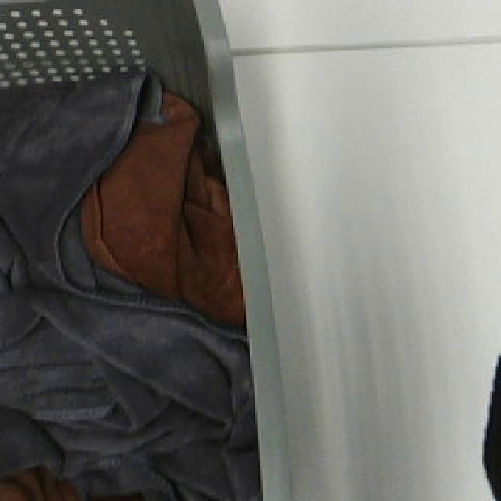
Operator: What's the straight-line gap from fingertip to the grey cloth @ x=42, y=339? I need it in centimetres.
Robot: approx. 30.2 cm
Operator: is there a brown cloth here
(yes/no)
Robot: yes
